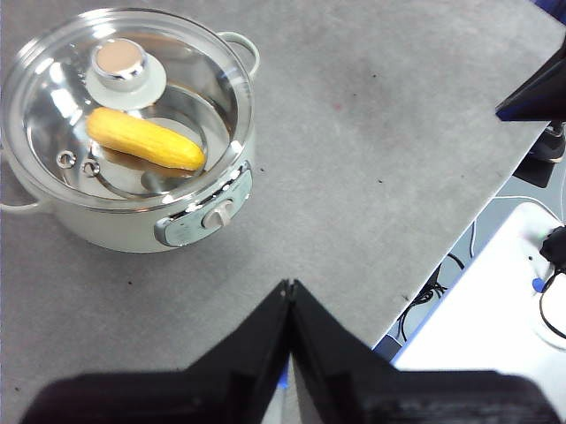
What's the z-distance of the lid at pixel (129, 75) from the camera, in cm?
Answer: 34.5 centimeters.
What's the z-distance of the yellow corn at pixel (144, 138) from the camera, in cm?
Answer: 43.4 centimeters.
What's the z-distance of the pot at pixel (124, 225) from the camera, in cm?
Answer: 38.1 centimeters.
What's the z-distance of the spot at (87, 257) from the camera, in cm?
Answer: 47.5 centimeters.
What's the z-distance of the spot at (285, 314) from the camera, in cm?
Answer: 10.7 centimeters.
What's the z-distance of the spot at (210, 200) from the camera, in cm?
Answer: 39.9 centimeters.
